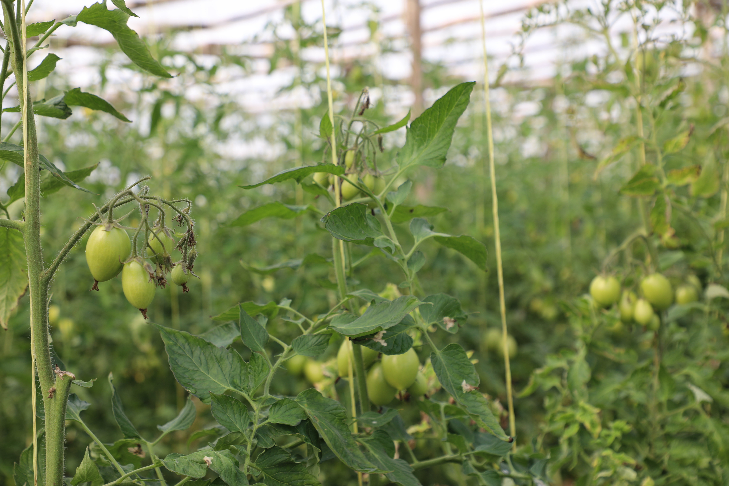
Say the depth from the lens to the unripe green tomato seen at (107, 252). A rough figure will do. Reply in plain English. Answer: I'd estimate 67 centimeters.
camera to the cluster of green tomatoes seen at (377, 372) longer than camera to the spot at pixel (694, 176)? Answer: no
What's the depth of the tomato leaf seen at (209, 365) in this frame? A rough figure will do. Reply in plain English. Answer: Approximately 68 centimeters.
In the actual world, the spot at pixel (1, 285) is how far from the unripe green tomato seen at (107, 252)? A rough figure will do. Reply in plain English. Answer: It comes to 19 centimeters.
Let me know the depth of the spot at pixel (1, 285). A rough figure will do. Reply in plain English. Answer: 77 centimeters from the camera.
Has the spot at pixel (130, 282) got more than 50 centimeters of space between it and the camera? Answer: yes
